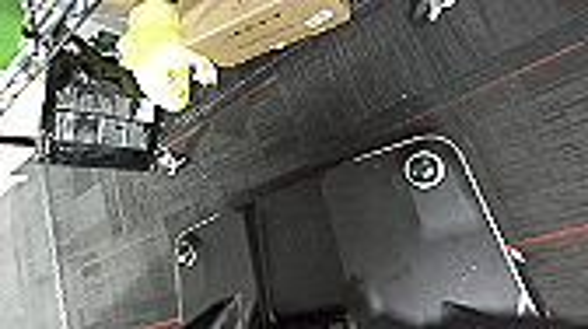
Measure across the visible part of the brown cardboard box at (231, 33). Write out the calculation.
True size ~ 28.8 cm
Opposite edges: (180, 33), (320, 33)
Apparent size = 320 - 180 = 140 px
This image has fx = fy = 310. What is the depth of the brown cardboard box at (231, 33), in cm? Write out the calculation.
Distance = focal length * true size / apparent size = 310 * 28.8 / 140 = 63.8 cm
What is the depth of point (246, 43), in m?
0.64
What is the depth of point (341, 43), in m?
0.83
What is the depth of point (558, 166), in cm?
60.4
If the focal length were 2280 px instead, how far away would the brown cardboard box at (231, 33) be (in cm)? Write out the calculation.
Distance = focal length * true size / apparent size = 2280 * 28.8 / 140 = 469.0 cm
